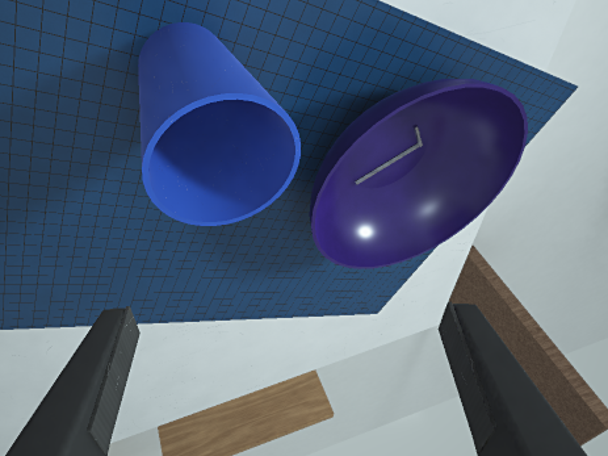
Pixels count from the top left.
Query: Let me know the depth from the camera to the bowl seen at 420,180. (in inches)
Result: Around 17.5 inches
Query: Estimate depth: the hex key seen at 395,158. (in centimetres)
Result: Around 41.0 centimetres
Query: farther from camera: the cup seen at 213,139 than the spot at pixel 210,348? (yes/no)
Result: No
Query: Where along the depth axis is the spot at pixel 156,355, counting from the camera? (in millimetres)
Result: Around 512 millimetres
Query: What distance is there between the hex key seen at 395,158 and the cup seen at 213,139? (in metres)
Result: Around 0.188 metres
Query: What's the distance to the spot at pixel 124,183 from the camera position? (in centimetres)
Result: Around 32.7 centimetres
